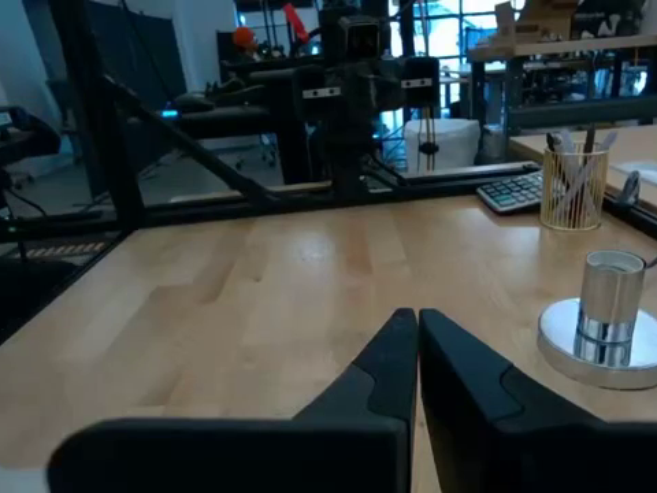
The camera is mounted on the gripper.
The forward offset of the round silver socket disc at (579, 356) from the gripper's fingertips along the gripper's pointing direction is 188 mm.
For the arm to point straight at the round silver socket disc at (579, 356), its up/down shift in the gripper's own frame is 138 mm down.
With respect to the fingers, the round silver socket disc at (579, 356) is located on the right.
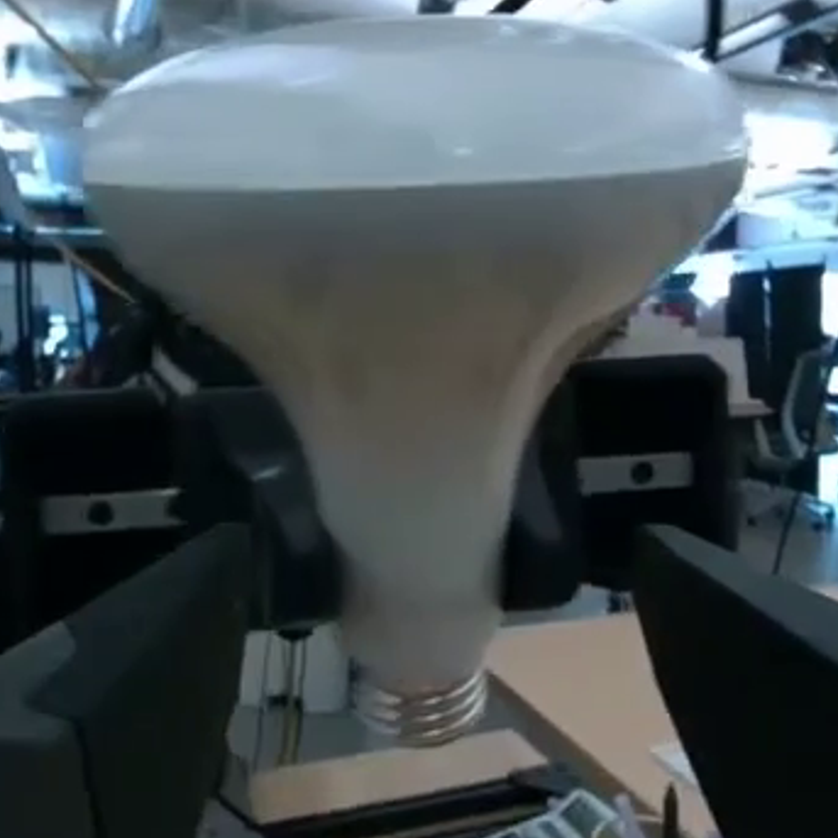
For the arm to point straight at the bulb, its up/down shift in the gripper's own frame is 48 mm up.
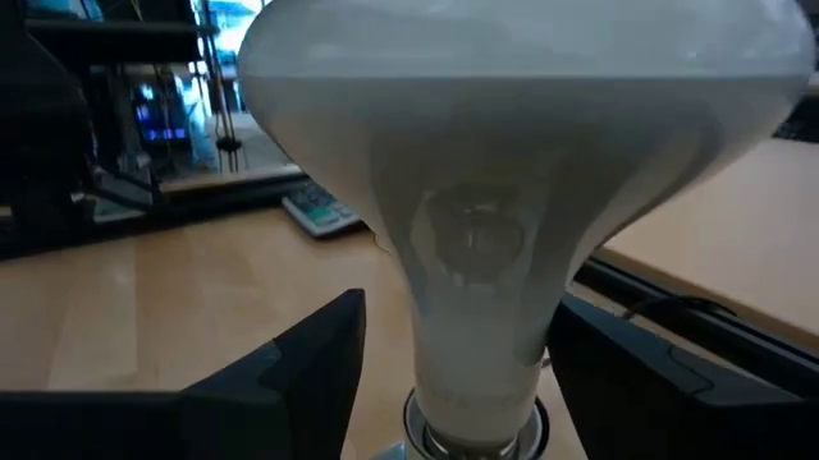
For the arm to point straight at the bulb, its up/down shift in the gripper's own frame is 51 mm up.
